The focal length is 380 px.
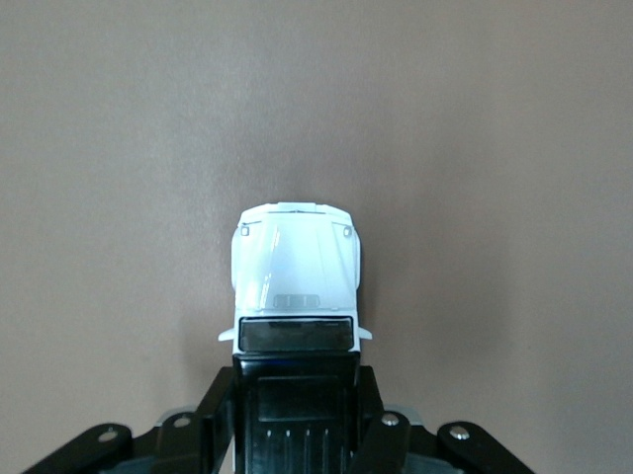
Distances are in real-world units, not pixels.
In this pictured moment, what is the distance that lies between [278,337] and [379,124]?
10.1 centimetres

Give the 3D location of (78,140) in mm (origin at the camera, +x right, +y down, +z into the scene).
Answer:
(-105, -44, 165)

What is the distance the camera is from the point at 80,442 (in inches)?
4.12

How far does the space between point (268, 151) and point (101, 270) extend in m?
0.091

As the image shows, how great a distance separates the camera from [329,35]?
0.546 feet

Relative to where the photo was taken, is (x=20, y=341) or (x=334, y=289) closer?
(x=334, y=289)

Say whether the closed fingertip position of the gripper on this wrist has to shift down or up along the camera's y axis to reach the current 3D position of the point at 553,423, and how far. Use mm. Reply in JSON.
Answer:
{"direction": "down", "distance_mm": 25}

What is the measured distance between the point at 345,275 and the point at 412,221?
0.050 metres

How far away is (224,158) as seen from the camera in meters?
0.168

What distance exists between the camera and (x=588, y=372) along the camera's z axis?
0.180 m

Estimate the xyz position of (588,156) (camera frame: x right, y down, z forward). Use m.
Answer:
(0.123, -0.039, 0.174)

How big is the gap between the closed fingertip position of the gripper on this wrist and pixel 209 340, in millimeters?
44

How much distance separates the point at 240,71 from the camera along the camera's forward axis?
166 millimetres

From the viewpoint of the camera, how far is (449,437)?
10.5 centimetres

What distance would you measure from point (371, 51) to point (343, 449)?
159 mm

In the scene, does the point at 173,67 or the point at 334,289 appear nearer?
the point at 334,289

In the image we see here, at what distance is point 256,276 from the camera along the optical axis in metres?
0.138

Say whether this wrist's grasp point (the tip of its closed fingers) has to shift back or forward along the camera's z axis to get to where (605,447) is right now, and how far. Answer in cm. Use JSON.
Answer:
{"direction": "forward", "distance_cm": 1.9}

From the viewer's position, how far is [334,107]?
6.63 inches

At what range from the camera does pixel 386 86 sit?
6.64 inches

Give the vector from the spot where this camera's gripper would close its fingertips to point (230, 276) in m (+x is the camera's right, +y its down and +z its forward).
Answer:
(-0.029, -0.047, 0.007)

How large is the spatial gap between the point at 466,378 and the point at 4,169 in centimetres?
22.6

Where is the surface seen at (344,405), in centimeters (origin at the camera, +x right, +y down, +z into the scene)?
(0.8, 5.5, 12.8)

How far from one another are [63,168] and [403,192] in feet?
0.489
